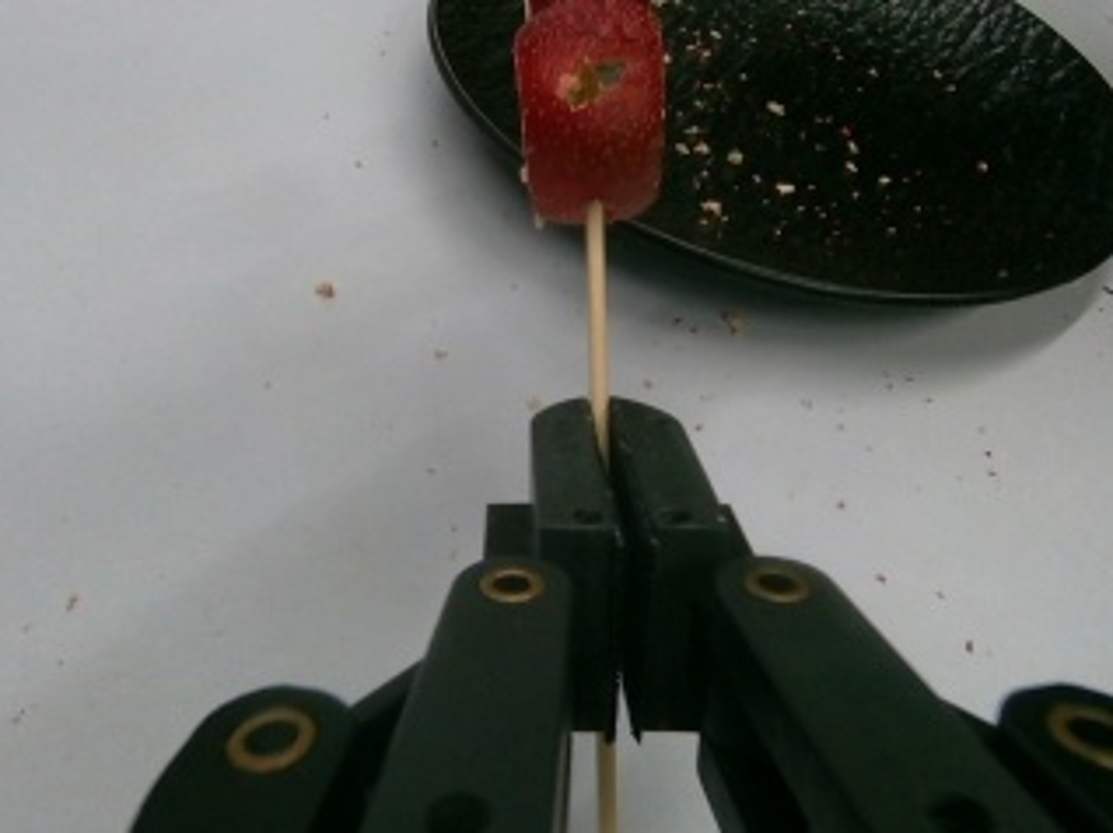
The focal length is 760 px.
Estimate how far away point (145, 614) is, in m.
0.129
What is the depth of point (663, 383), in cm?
17.2
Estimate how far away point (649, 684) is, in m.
0.078
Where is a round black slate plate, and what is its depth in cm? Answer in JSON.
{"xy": [904, 155], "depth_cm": 22.1}
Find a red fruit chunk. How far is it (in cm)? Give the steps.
Position in the image: (589, 47)
Endpoints: (523, 112), (663, 112)
Size in pixels = 663 − 523 = 140 px
Real size ≈ 1.6 cm
Distance = focal length × real size / size in pixels = 760 × 1.6 / 140 = 8.7 cm
